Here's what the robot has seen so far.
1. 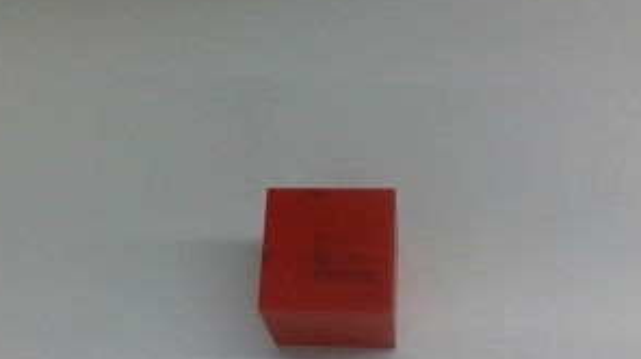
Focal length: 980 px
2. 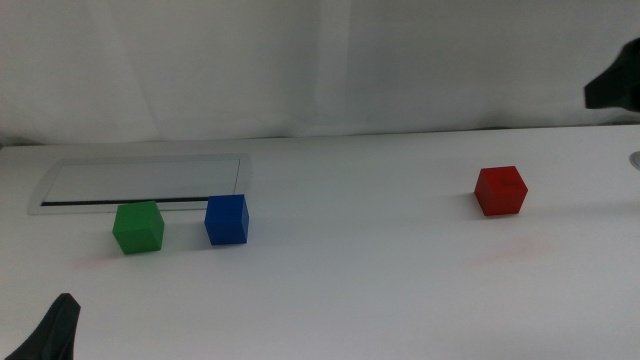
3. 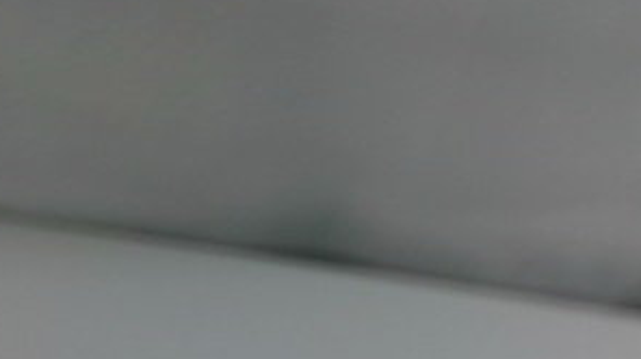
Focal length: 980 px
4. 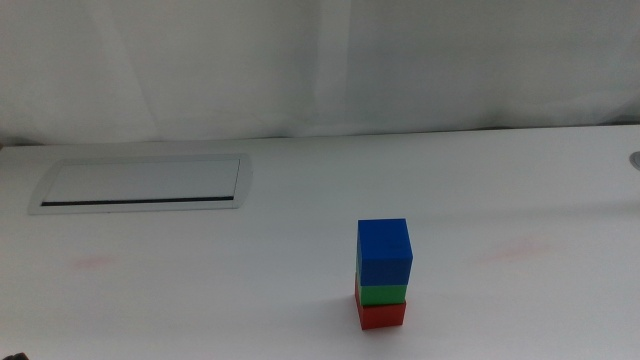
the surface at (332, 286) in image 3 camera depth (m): 0.59
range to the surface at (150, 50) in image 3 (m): 0.52
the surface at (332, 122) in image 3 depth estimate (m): 0.55
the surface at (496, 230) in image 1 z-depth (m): 0.42
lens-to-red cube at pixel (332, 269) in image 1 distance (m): 0.37
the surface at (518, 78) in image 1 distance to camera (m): 0.45
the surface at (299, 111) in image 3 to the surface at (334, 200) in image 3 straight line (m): 0.07
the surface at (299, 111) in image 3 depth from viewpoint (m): 0.55
